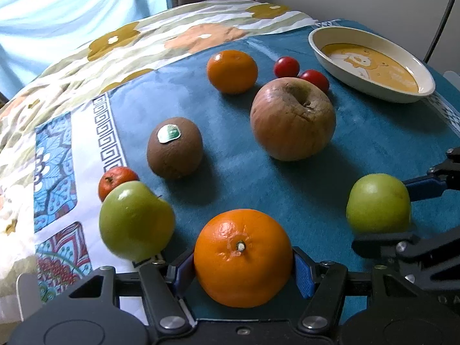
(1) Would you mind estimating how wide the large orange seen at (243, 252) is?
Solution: approx. 0.055 meters
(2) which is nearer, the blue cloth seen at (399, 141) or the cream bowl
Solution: the blue cloth
